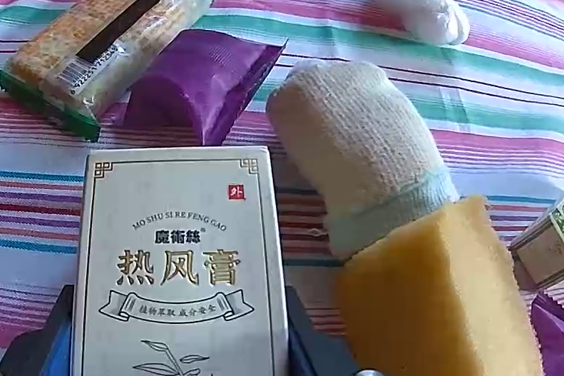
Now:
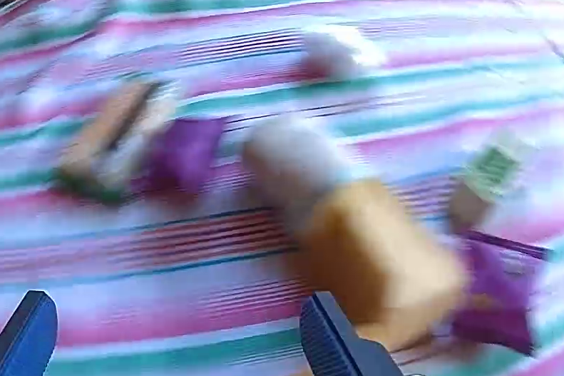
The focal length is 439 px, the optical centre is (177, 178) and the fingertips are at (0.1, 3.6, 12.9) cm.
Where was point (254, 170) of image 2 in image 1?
[284, 130]
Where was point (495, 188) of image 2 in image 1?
out of view
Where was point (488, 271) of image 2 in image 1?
[559, 358]
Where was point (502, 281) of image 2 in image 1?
out of view
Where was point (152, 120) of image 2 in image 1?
[158, 25]
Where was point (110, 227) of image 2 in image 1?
[60, 171]
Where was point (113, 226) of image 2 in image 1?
[65, 169]
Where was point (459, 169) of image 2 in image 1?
[534, 201]
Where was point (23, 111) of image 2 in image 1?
out of view
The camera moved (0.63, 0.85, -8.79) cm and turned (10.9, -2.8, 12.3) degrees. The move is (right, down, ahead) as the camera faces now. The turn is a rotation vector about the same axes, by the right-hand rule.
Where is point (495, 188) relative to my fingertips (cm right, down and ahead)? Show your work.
In image 1: out of view, so can't triangulate
Depth: about 20.4 cm
Right of the camera: about 18.3 cm
Down from the camera: about 0.6 cm
Offset = (right, down, depth) - fingertips = (18.3, 0.6, 20.4) - (0.1, 3.6, 12.9) = (18.2, -3.0, 7.5) cm
Between the fingers? no
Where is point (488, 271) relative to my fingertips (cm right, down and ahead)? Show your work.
In image 1: (559, 358)
Lens distortion: too large to triangulate
Depth: about 17.8 cm
Right of the camera: about 15.8 cm
Down from the camera: about 4.7 cm
Offset = (right, down, depth) - fingertips = (15.8, 4.7, 17.8) - (0.1, 3.6, 12.9) = (15.7, 1.1, 4.9) cm
Between the fingers? no
